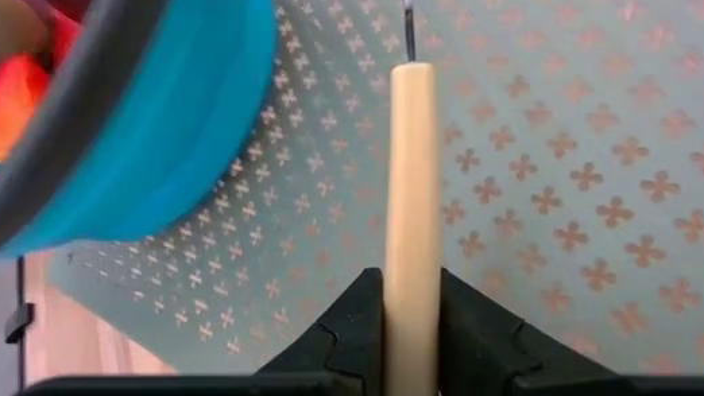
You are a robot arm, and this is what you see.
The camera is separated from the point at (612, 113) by 11.4 cm.
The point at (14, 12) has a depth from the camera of 15.1 cm.
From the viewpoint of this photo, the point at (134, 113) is 11.4 cm away.
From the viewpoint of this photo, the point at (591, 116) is 11.6 cm away.
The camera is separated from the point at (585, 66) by 12.1 cm.
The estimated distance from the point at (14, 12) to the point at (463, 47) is 15.1 cm.
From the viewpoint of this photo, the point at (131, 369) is 40.8 cm away.
